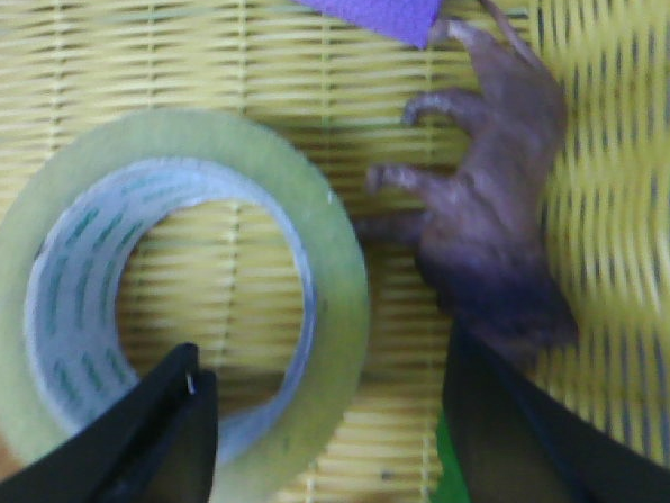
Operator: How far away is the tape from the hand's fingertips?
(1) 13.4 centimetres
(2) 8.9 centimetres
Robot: 2
